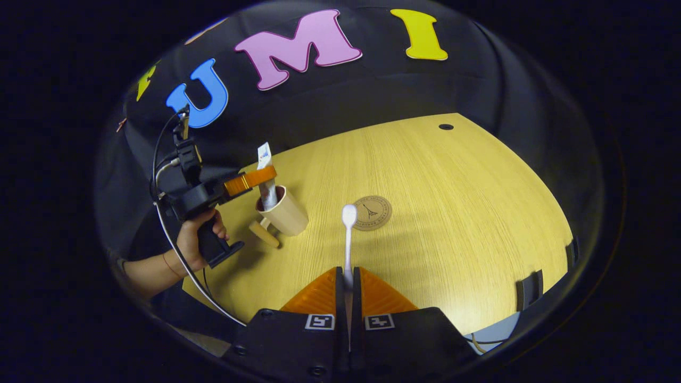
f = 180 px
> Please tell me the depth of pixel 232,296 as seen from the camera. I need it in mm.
Approx. 297 millimetres.
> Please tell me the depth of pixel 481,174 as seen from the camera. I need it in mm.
Approx. 302 millimetres.
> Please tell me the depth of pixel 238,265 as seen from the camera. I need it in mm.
Approx. 367 millimetres.
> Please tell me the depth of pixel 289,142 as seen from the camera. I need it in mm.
Approx. 692 millimetres.
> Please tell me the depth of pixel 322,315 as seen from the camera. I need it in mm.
Approx. 63 millimetres.
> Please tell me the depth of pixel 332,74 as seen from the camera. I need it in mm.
Approx. 431 millimetres.
